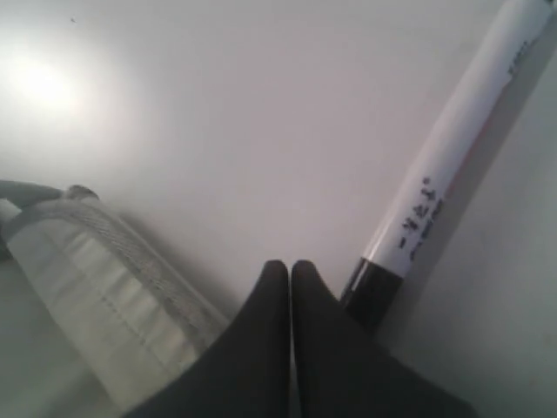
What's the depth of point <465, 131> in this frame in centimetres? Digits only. 13.6
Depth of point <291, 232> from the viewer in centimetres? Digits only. 15.5
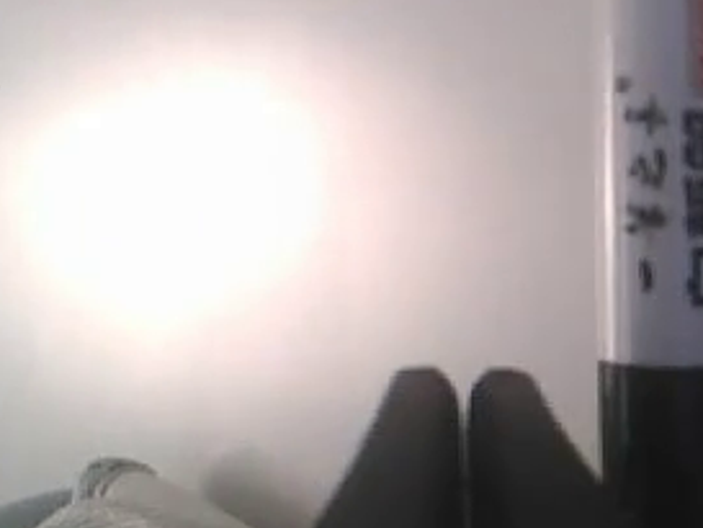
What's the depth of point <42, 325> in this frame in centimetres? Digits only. 30.3
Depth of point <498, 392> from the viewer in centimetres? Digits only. 11.1
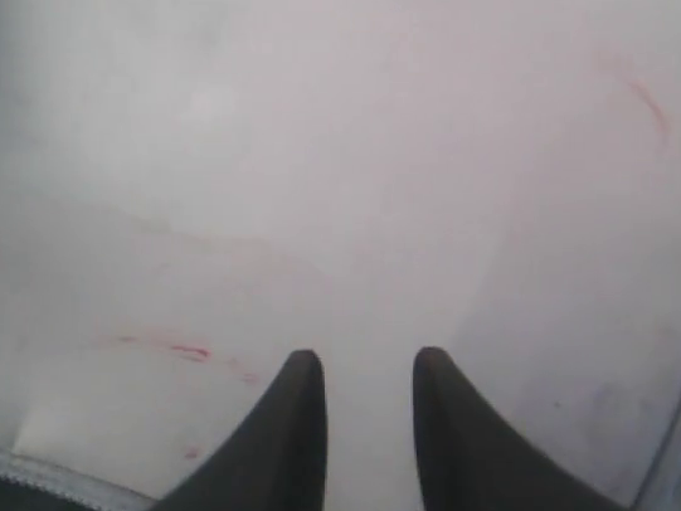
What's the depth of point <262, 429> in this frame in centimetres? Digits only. 8.9
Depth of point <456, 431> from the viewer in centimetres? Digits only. 8.6
